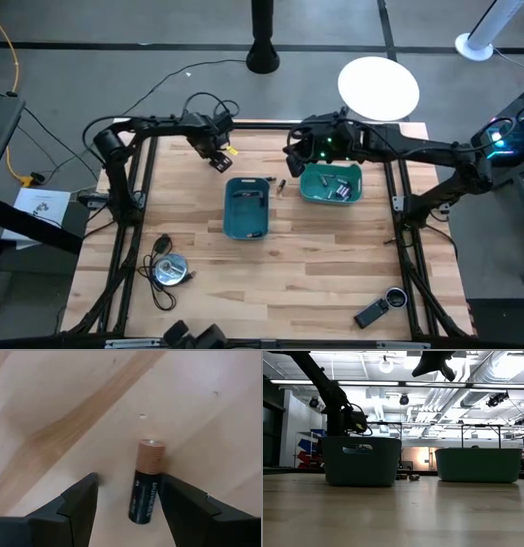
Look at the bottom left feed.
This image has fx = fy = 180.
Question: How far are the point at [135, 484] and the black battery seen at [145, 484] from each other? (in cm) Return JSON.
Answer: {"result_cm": 0.6}

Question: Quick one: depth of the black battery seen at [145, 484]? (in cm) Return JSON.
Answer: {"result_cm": 9.7}

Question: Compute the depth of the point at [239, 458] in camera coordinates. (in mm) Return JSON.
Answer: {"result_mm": 111}

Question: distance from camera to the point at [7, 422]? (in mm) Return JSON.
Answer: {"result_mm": 99}

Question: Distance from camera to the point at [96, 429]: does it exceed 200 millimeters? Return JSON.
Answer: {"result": false}

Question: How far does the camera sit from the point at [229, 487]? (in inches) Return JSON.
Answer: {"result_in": 4.6}

